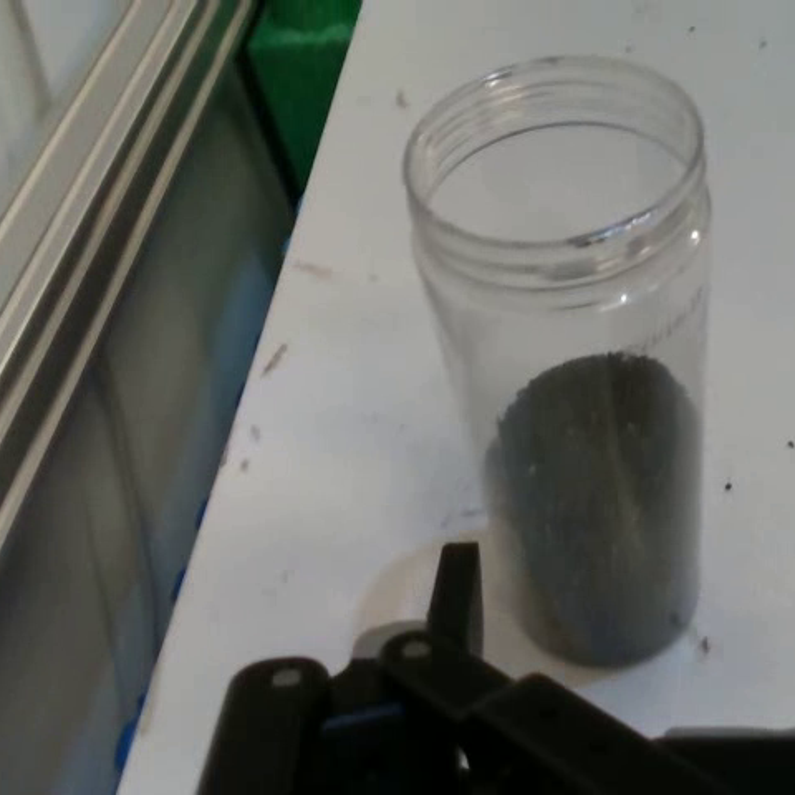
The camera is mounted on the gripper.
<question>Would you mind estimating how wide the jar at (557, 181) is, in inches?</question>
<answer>2.3 inches</answer>
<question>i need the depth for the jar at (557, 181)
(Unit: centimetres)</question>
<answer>22.8 centimetres</answer>
